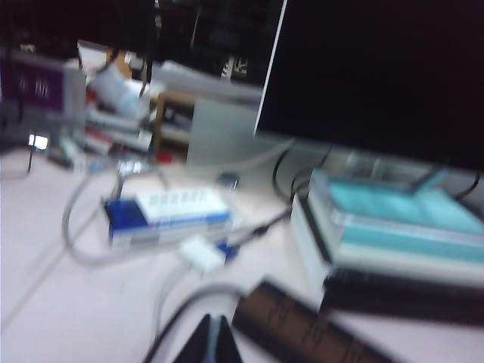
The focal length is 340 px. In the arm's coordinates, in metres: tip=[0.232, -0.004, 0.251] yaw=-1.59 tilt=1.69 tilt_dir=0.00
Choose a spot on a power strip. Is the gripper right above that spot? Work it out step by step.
Power strip: pixel (302, 333)
Going straight down, the gripper lands: below the image
Error right in the image ~ 0.102 m
Error up in the image ~ 0.206 m
Image right, in the arm's axes = (cos(yaw), sin(yaw)) = (cos(-1.59), sin(-1.59)) = (-0.019, -1.000)
Image up, in the arm's axes = (-sin(yaw), cos(yaw)) = (1.000, -0.019)
Move = error right * image right + error up * image up = 0.102 * (-0.019, -1.000) + 0.206 * (1.000, -0.019) = (0.204, -0.106) m
New position = tip + move = (0.232, -0.004) + (0.204, -0.106) = (0.436, -0.110) m
Length of the move = sqrt(0.204**2 + (-0.106)**2) = 0.230 m
Lined up (within 0.02 m)? 0.230 >= 0.02, so no
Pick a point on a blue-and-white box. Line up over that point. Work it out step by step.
Blue-and-white box: pixel (167, 215)
Going straight down, the gripper lands: below the image
Error right in the image ~ -0.087 m
Error up in the image ~ 0.394 m
Image right, in the arm's axes = (cos(yaw), sin(yaw)) = (cos(-1.59), sin(-1.59)) = (-0.019, -1.000)
Image up, in the arm's axes = (-sin(yaw), cos(yaw)) = (1.000, -0.019)
Move = error right * image right + error up * image up = -0.087 * (-0.019, -1.000) + 0.394 * (1.000, -0.019) = (0.396, 0.080) m
New position = tip + move = (0.232, -0.004) + (0.396, 0.080) = (0.628, 0.076) m
Length of the move = sqrt(0.396**2 + 0.080**2) = 0.404 m
Lined up before the move (within 0.02 m)? 0.404 >= 0.02, so no
